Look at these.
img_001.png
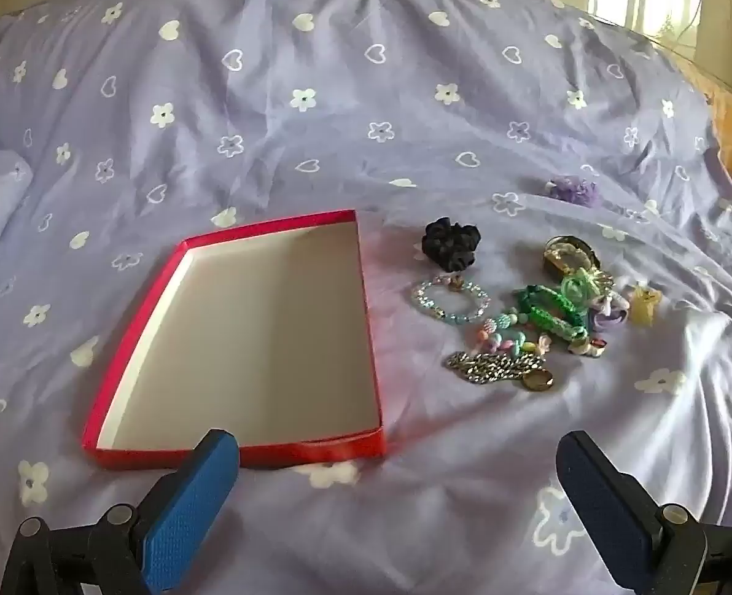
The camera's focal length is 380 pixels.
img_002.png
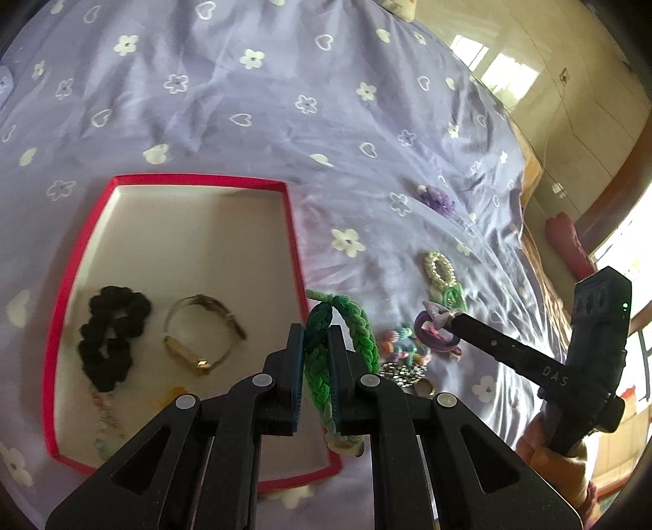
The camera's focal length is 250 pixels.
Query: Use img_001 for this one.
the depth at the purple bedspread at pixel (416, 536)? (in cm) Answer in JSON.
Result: {"answer_cm": 15}
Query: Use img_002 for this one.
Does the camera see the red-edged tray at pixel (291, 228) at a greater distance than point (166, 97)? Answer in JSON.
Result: {"answer": false}
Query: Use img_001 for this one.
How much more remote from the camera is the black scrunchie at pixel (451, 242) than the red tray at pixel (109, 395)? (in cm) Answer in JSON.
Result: {"answer_cm": 12}
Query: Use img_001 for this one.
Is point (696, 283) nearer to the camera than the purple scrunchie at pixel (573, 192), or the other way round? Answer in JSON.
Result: {"answer": "point (696, 283)"}
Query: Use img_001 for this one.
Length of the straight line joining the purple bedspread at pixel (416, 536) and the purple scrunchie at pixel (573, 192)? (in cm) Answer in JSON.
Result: {"answer_cm": 49}
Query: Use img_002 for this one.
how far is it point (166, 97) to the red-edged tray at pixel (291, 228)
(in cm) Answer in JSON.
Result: {"answer_cm": 33}
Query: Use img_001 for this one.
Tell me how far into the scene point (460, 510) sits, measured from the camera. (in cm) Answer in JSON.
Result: {"answer_cm": 16}
